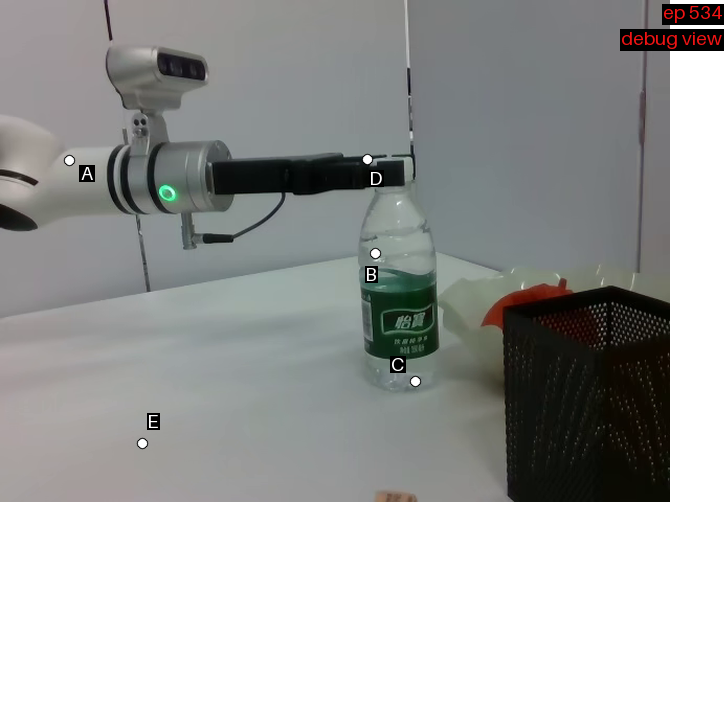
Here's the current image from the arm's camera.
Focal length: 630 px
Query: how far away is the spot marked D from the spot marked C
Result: Best guess: 6.8in.
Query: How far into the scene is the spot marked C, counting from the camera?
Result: About 19.1in.
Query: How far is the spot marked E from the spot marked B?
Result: My estimate is 8.3in.
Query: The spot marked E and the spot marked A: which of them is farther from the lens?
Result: It's the spot marked A.
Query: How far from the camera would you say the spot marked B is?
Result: The depth is 18.5in.
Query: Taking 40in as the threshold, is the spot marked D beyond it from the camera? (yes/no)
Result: no
